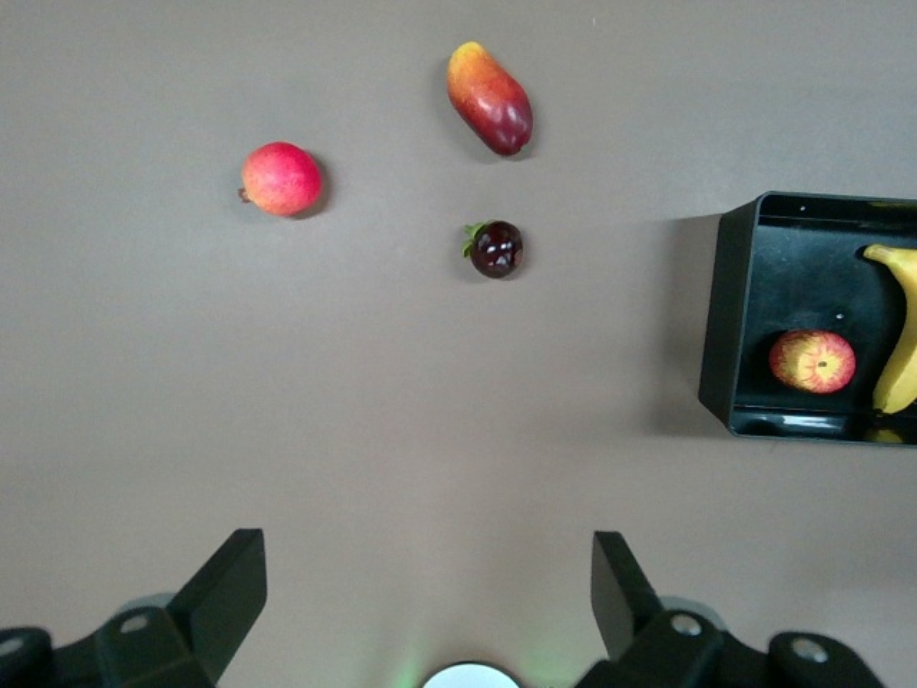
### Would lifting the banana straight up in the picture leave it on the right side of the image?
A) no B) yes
B)

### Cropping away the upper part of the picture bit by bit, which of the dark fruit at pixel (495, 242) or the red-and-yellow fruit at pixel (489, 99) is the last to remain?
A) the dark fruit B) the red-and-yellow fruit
A)

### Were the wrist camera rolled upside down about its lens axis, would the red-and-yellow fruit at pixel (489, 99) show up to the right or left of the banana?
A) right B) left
A)

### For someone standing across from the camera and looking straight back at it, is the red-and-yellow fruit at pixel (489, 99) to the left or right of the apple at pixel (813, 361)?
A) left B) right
B)

